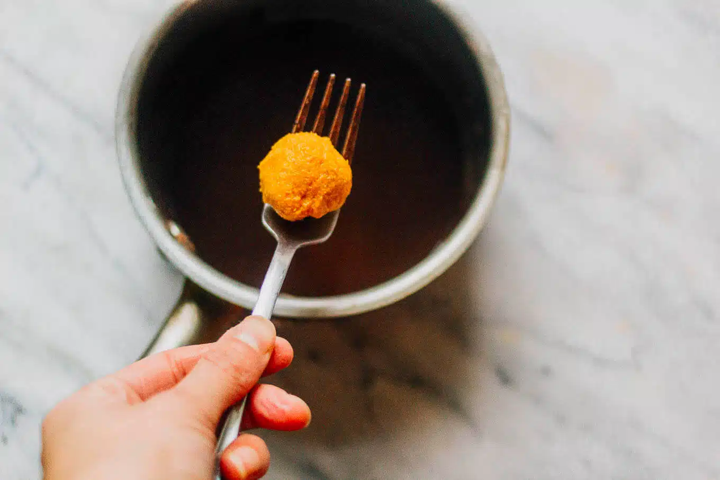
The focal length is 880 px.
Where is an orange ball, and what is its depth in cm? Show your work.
Position in the image: (304, 176)
Edge pixels: (260, 174), (352, 179)
Size in the image = √((352 − 260)² + (179 − 174)²) = 92 px
Real size ≈ 2.7 cm
Distance = focal length × real size / size in the image = 880 × 2.7 / 92 = 25.8 cm
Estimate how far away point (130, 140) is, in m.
0.245
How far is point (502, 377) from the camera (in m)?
0.293
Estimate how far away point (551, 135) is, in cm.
30.4
